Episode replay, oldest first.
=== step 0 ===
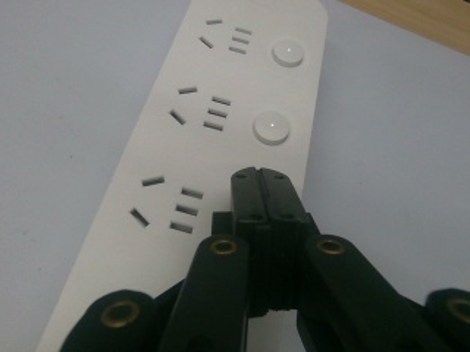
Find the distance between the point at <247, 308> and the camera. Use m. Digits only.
0.06
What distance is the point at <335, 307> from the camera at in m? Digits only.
0.06
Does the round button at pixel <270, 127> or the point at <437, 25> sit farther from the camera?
point at <437, 25>
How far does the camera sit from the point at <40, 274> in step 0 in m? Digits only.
0.12
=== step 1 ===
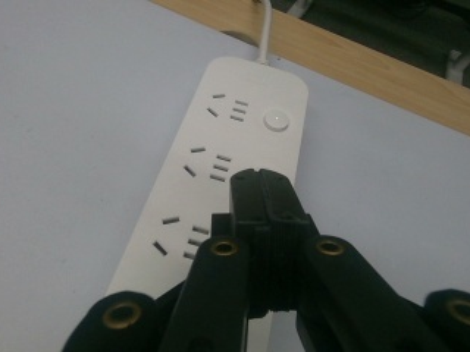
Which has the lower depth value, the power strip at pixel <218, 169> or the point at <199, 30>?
power strip at pixel <218, 169>
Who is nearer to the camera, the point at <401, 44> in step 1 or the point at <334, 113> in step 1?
point at <334, 113> in step 1
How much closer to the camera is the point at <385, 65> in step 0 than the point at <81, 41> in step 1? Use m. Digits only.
0.04
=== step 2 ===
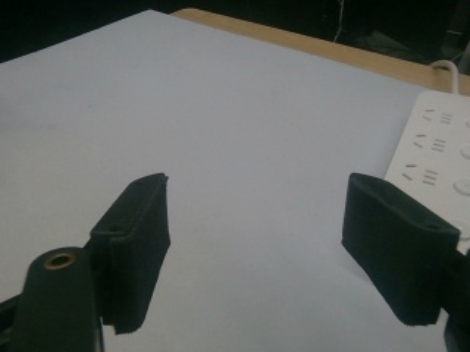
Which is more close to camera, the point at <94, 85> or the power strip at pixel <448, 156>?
power strip at pixel <448, 156>
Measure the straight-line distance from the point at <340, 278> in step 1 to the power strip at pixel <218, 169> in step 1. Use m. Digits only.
0.11
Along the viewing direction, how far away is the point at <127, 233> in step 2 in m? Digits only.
0.07
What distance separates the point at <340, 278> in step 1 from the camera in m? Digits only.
0.06
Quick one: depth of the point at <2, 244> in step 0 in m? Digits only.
0.12
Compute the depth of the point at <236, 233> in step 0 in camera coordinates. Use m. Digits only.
0.08
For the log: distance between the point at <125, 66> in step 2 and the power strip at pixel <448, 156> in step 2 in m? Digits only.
0.42
